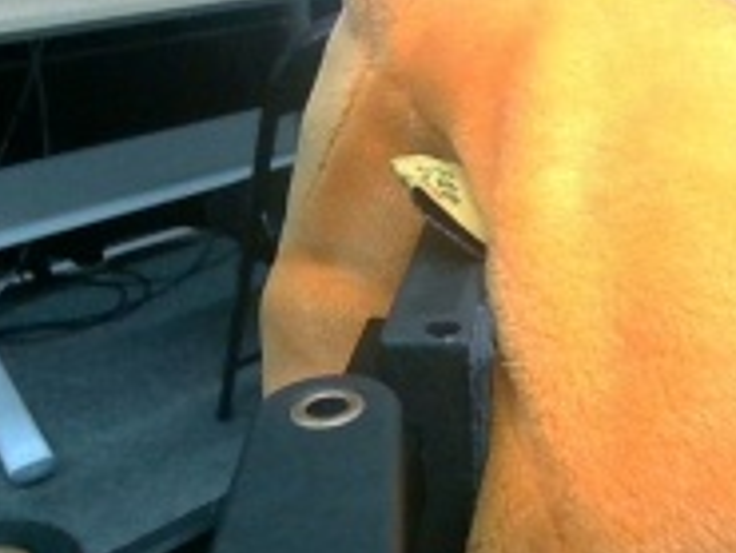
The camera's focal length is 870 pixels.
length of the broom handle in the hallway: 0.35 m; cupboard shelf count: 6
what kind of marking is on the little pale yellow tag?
dark printed marks

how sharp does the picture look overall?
pretty soft and blurry

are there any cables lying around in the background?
yes, there are some dark cables on the left.

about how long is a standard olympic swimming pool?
50 meters

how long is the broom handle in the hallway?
0.35 m

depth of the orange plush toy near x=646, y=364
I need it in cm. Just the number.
7.5

